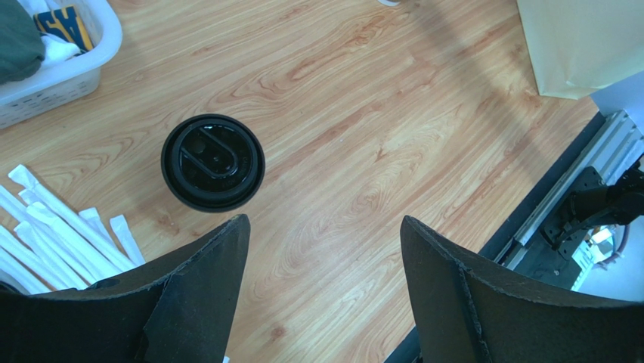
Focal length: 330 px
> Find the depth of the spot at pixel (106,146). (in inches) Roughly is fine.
14 inches
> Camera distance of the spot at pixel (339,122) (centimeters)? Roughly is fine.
45 centimeters
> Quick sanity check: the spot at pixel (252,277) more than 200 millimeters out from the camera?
Yes
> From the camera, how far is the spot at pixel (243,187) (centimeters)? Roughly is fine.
28 centimeters
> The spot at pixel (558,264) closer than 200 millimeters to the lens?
No
